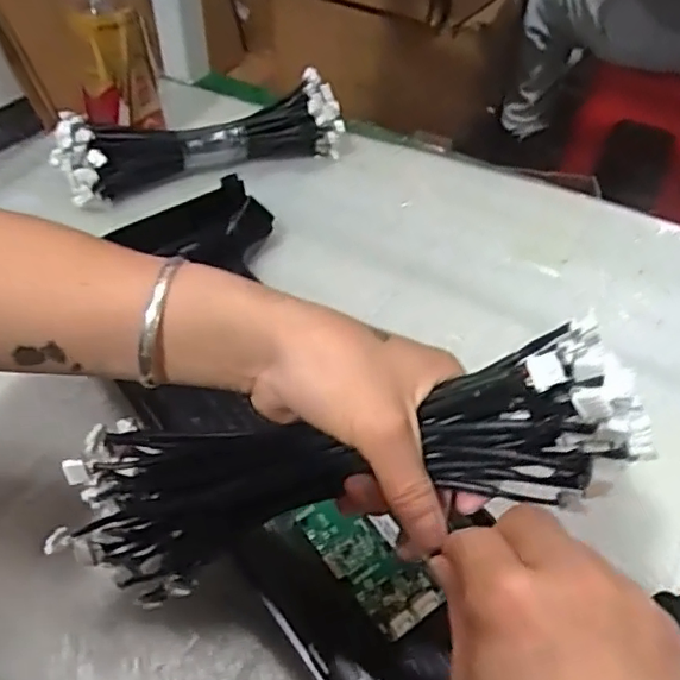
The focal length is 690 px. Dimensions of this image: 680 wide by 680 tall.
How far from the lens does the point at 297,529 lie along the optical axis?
0.413m

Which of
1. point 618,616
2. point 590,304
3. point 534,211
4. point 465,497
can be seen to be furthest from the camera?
point 534,211

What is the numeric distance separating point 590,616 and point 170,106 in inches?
28.94

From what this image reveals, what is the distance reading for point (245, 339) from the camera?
0.278 m

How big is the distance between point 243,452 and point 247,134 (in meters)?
0.420

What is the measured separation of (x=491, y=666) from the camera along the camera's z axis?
203mm

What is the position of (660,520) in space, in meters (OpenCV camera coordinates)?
(0.197, 0.111, 0.423)

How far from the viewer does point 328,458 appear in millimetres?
296

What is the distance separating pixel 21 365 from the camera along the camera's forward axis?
12.16 inches

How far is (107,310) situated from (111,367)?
0.027m

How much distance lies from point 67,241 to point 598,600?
246 mm

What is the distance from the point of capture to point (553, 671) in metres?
0.196

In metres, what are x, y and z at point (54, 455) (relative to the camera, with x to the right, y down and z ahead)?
(-0.194, 0.078, 0.465)

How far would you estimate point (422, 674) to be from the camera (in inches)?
14.40

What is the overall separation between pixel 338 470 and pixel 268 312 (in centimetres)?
7.4

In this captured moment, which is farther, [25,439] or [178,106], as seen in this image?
[178,106]

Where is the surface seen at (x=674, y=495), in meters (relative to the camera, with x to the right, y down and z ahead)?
(0.212, 0.098, 0.434)

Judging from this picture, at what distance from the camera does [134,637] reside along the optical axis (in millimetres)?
375

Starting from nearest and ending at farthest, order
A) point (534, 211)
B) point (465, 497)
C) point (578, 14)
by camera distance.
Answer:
point (465, 497) < point (534, 211) < point (578, 14)

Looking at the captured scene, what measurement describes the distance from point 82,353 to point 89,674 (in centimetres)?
18.8

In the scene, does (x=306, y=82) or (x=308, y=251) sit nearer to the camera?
(x=308, y=251)

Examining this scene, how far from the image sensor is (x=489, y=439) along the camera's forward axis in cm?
27.2

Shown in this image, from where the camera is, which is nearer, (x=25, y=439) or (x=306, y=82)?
(x=25, y=439)
